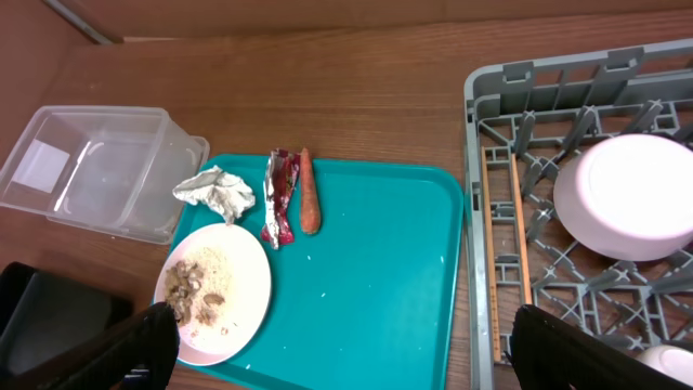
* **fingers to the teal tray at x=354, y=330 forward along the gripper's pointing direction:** 24.1 cm
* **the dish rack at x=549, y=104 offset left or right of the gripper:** 24.2 cm right
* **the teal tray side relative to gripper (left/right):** Right
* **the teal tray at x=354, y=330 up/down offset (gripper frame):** 25.1 cm down
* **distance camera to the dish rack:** 41.3 cm
